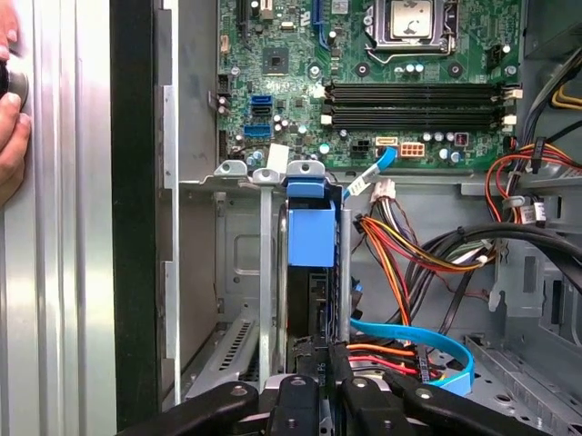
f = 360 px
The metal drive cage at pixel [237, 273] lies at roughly 0.327m from the camera.
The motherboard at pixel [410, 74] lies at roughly 0.293m from the camera.
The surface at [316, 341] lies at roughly 0.168m from the camera.
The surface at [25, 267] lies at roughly 0.342m from the camera.
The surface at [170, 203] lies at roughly 0.160m from the camera.
